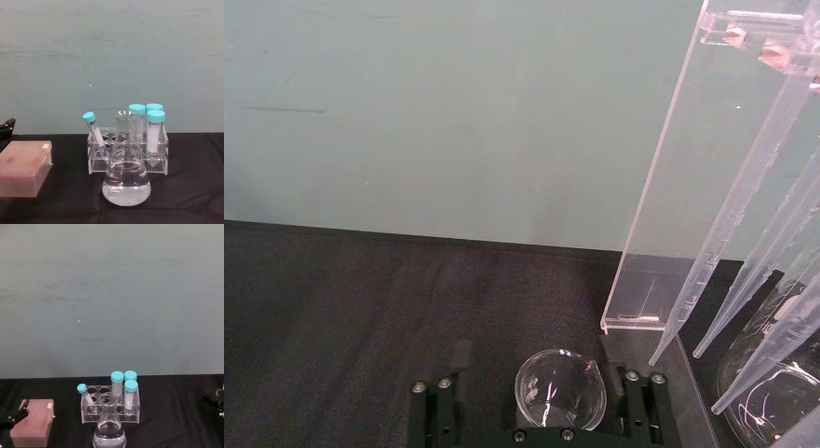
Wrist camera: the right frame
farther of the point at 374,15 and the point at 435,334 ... point at 374,15
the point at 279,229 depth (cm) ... 29
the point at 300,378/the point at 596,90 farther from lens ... point at 596,90
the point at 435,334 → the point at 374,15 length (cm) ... 40
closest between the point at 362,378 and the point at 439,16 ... point at 362,378
